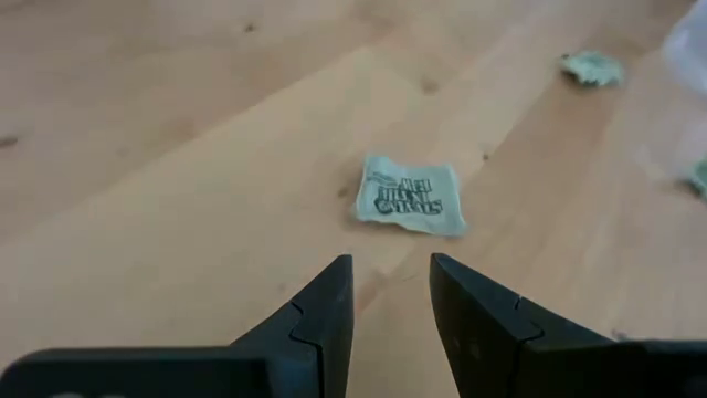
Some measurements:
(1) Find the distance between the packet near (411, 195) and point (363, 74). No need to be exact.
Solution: Taking depth into account, the packet near (411, 195) and point (363, 74) are 7 cm apart.
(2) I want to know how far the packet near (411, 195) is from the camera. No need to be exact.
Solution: In camera coordinates, the packet near (411, 195) has a depth of 16 cm.
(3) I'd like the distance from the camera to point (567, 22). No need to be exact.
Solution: The distance between the camera and point (567, 22) comes out to 29 cm.
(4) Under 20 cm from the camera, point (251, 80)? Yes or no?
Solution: yes
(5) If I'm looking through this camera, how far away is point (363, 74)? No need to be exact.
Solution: Point (363, 74) appears at a camera distance of 19 cm.
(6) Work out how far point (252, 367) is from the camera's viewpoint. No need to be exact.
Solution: The distance between the lens and point (252, 367) is 3 cm.
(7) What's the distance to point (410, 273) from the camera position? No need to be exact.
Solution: The distance between the lens and point (410, 273) is 14 cm.
